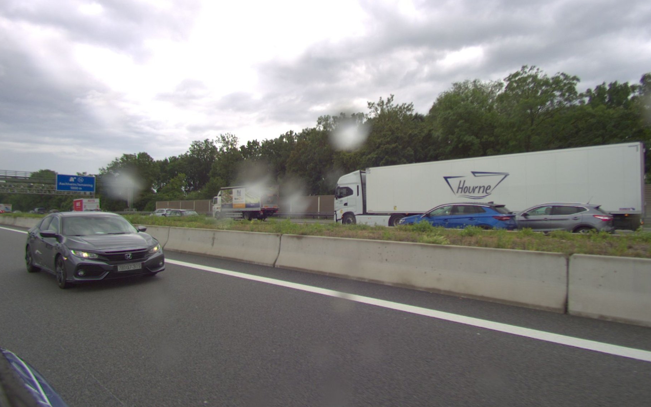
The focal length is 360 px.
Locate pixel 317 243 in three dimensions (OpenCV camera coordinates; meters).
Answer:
(-0.19, 0.87, 8.13)

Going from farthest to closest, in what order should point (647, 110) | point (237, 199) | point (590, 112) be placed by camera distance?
1. point (237, 199)
2. point (590, 112)
3. point (647, 110)

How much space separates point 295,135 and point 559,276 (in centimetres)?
6741

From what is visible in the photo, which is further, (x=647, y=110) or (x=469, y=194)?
(x=647, y=110)

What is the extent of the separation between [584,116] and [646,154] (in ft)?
68.0

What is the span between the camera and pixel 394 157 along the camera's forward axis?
37449 millimetres

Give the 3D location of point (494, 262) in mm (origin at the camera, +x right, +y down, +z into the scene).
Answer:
(2644, 890, 5669)

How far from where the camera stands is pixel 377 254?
7067 millimetres

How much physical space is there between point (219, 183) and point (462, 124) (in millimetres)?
52717

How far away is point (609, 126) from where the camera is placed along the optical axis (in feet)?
110

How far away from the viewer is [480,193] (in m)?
18.8

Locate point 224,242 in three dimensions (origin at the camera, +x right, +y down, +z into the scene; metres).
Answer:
(-2.98, 1.11, 10.47)

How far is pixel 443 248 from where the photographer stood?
6252mm

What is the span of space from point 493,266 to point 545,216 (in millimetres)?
7205

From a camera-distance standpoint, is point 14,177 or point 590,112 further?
point 14,177

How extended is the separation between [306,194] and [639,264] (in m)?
43.7

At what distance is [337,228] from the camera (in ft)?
40.1

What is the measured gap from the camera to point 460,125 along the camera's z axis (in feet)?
117

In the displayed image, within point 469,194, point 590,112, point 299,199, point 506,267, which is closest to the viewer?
point 506,267

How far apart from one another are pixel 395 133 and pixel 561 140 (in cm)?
1657

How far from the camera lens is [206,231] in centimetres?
1117

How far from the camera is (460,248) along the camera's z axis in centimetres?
604

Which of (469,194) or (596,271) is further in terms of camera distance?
(469,194)
